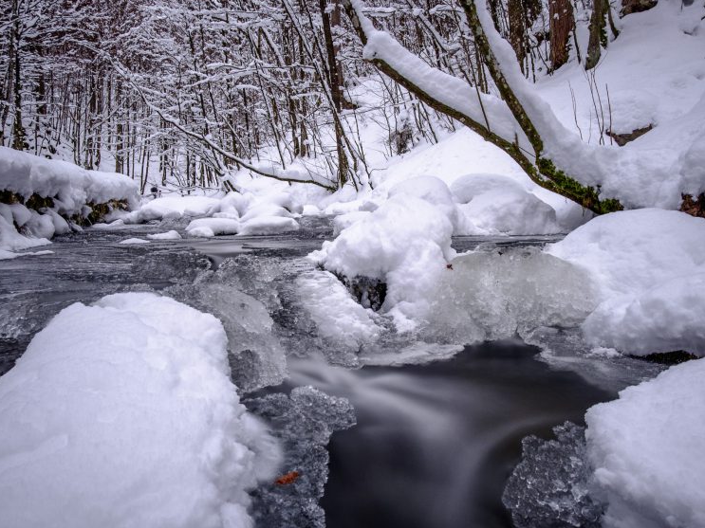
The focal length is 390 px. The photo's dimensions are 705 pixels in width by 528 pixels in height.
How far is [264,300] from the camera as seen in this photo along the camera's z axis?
8.87 ft

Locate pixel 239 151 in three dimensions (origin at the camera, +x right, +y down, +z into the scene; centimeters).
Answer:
(-495, -496, 1715)

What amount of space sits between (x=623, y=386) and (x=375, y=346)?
120cm

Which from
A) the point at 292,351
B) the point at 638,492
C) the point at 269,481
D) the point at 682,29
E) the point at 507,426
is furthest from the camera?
the point at 682,29

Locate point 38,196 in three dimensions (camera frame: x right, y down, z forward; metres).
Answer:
(-4.81, -1.03, 6.06)

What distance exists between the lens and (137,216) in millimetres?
9182

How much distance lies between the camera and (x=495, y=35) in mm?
3065

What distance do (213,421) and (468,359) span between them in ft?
4.54

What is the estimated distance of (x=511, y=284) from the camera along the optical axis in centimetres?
250

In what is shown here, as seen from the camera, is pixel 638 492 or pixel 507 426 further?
pixel 507 426

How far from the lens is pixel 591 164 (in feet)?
11.4

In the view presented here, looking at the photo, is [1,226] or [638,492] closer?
[638,492]

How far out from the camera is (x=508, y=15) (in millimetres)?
9474

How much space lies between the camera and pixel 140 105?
20.4m

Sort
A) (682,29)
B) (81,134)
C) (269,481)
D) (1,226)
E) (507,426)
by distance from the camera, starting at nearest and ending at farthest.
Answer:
1. (269,481)
2. (507,426)
3. (1,226)
4. (682,29)
5. (81,134)

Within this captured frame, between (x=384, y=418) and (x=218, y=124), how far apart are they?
33.9ft

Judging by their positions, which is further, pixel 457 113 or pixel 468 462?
pixel 457 113

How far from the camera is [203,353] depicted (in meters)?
1.57

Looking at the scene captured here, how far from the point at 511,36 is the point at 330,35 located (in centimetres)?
463

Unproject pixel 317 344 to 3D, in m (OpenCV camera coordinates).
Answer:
(-0.20, 0.46, 2.22)

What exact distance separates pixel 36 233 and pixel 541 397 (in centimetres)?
698

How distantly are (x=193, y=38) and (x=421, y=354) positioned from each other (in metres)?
12.6

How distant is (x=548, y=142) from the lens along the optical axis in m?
3.46
